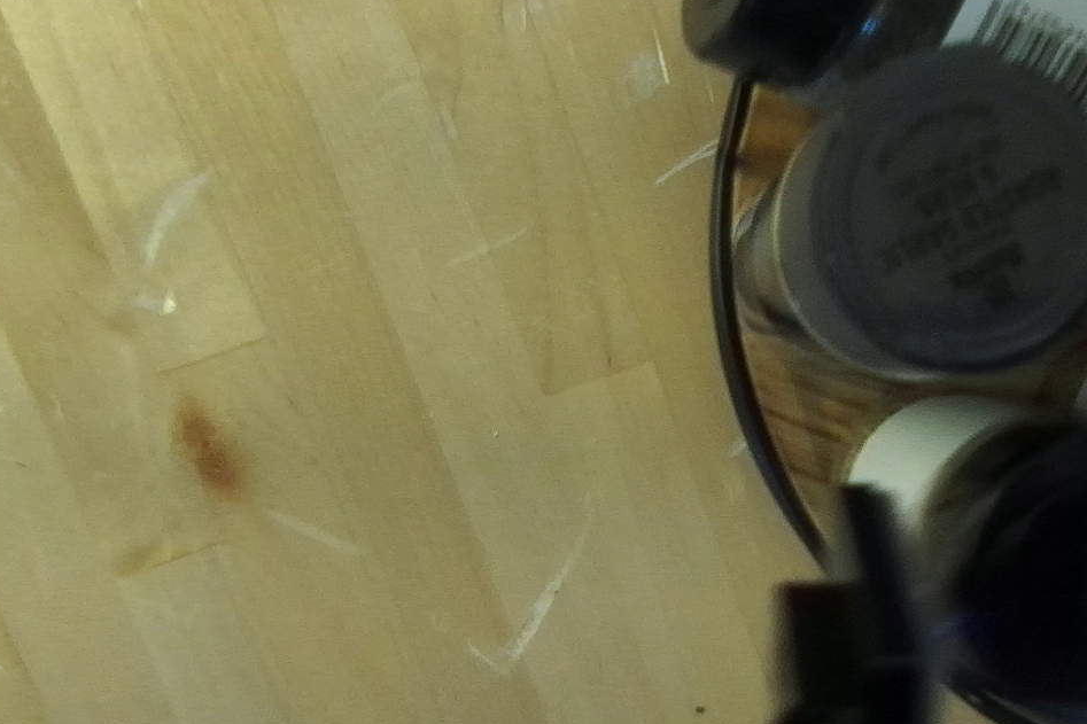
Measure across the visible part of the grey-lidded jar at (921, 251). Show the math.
True span ≈ 5.4 cm
Opposite edges: (875, 372), (995, 58)
Span in pixels = √((995 − 875)² + (372 − 58)²) = 336 px
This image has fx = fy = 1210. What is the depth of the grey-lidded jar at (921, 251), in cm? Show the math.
Depth = focal length × true span / span in pixels = 1210 × 5.4 / 336 = 19.4 cm
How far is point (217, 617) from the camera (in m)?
0.296
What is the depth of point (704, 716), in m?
0.311
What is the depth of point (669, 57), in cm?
28.6
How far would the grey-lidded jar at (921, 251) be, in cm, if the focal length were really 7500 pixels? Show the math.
Depth = focal length × true span / span in pixels = 7500 × 5.4 / 336 = 120.5 cm
